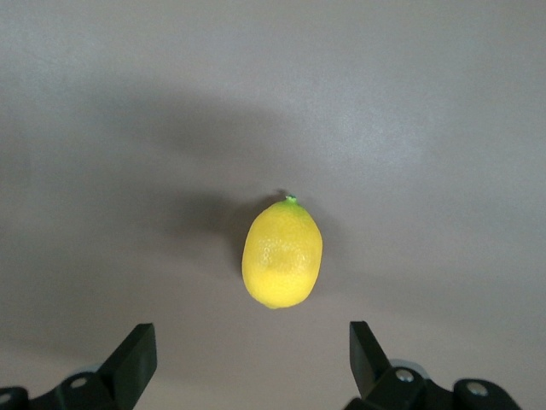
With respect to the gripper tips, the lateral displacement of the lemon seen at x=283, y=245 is 0.018 metres to the right.
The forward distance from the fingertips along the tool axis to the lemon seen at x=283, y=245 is 0.081 metres.
